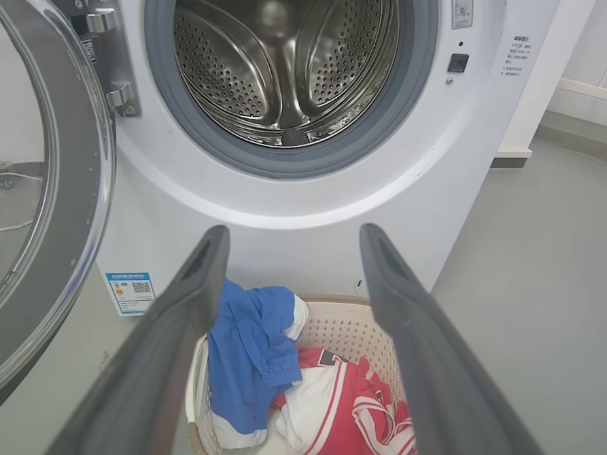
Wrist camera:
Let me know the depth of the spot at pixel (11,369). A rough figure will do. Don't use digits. Twenty-three centimetres.
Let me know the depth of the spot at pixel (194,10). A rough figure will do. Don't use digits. Sixty-four centimetres.
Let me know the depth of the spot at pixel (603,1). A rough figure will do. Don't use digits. One hundred twenty-eight centimetres.
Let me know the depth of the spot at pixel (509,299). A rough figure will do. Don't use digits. Seventy-five centimetres.
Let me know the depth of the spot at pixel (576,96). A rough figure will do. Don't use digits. One hundred fifty-three centimetres.
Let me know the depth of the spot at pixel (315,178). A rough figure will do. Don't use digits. Fifty centimetres.
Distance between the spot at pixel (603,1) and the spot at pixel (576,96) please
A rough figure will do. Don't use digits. Forty centimetres.
